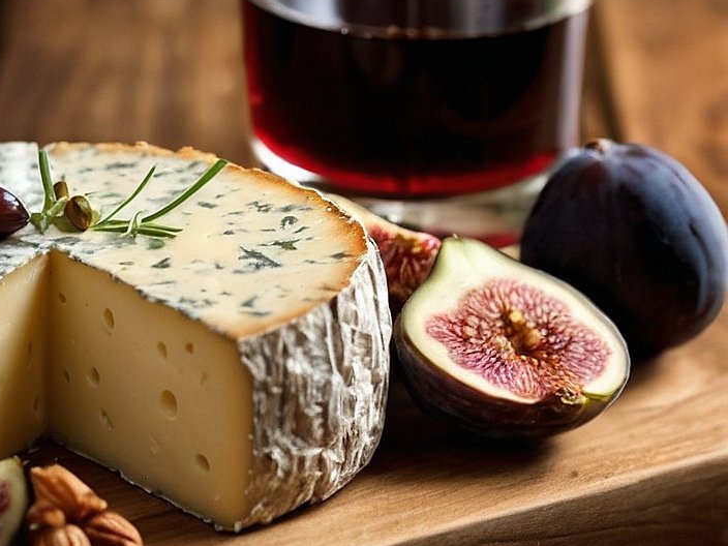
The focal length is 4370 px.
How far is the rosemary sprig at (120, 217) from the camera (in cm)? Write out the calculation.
Endpoints: (38, 154), (226, 165)
Physical size ≈ 3.9 cm
Apparent size = √((226 - 38)² + (165 - 154)²) = 188 px
Distance = focal length × physical size / apparent size = 4370 × 3.9 / 188 = 90.7 cm
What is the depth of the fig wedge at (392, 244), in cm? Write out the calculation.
Endpoints: (327, 194), (398, 309)
Physical size ≈ 2.9 cm
Apparent size = √((398 - 327)² + (309 - 194)²) = 135 px
Distance = focal length × physical size / apparent size = 4370 × 2.9 / 135 = 93.9 cm
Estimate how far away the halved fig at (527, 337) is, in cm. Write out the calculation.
Endpoints: (411, 294), (611, 404)
Physical size ≈ 4.7 cm
Apparent size = √((611 - 411)² + (404 - 294)²) = 228 px
Distance = focal length × physical size / apparent size = 4370 × 4.7 / 228 = 90.1 cm
